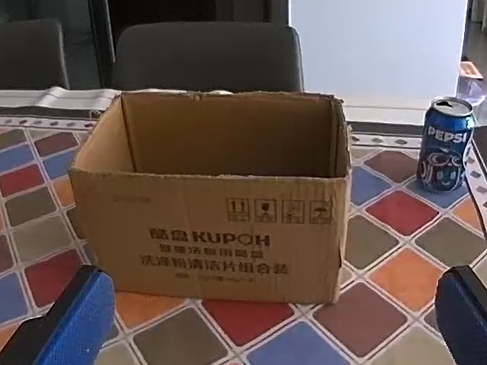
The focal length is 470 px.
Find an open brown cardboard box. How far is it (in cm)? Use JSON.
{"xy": [214, 200], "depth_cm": 36.1}
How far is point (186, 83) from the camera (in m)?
0.884
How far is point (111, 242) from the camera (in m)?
0.397
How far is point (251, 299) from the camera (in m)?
0.424
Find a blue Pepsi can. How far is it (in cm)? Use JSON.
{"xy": [448, 147], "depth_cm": 53.7}
